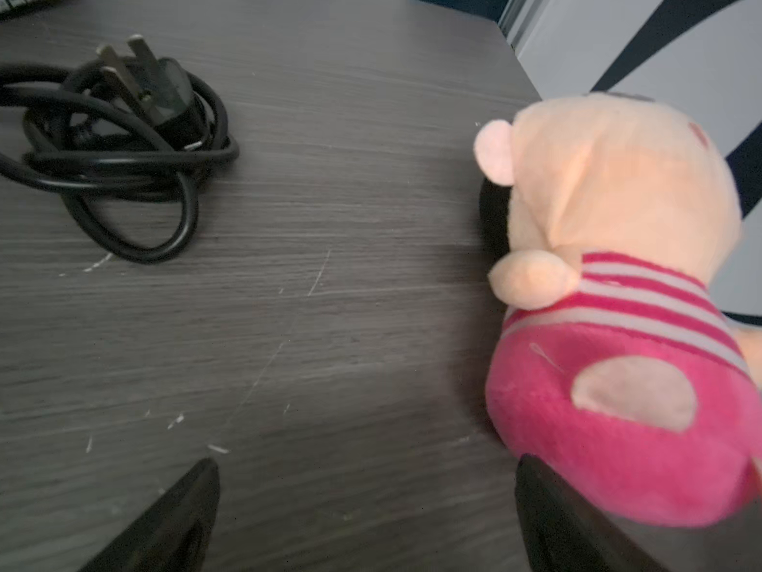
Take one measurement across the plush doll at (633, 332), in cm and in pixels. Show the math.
Actual size ≈ 15.1 cm
Endpoints: (618, 95), (645, 522)
Size in pixels = √((645 - 618)² + (522 - 95)²) = 428 px
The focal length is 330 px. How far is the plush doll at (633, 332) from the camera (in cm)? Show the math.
Depth = focal length · actual size / size in pixels = 330 · 15.1 / 428 = 11.6 cm
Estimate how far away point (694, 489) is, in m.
0.093
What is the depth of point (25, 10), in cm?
19.4
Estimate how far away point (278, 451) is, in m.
0.122
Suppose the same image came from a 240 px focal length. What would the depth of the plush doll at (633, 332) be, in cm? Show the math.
Depth = focal length · actual size / size in pixels = 240 · 15.1 / 428 = 8.5 cm
